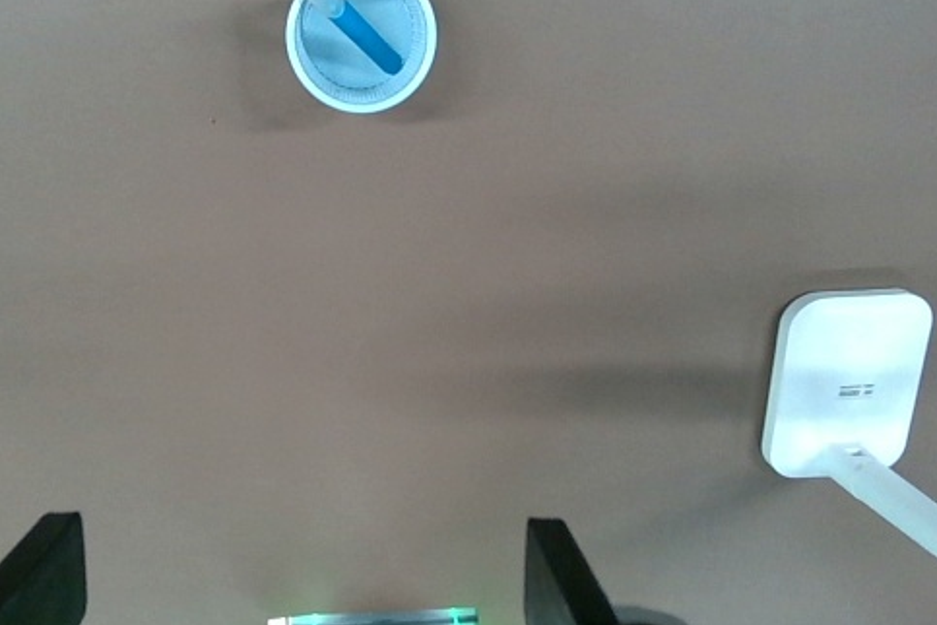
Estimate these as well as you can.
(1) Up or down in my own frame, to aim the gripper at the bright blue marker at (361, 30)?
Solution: up
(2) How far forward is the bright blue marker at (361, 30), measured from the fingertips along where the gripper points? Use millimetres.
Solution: about 339 millimetres
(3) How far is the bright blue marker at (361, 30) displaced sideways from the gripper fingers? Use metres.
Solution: right: 0.014 metres
